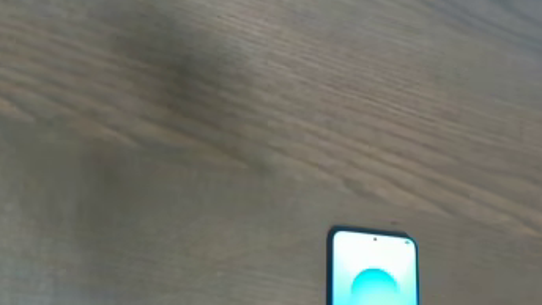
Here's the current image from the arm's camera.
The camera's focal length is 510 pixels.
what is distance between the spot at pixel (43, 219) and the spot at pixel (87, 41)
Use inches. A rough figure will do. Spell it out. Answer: six inches
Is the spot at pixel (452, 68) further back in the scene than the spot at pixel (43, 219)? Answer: yes
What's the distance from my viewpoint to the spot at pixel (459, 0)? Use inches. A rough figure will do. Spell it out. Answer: twenty-one inches
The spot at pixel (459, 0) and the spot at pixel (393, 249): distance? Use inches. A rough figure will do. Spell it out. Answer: eleven inches
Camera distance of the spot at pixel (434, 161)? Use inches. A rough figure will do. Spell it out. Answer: eighteen inches
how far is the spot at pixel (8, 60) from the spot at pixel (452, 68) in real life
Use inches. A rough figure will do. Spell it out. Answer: fifteen inches
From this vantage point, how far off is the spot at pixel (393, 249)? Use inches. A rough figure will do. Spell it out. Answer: sixteen inches
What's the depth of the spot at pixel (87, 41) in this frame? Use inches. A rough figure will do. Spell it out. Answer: fifteen inches
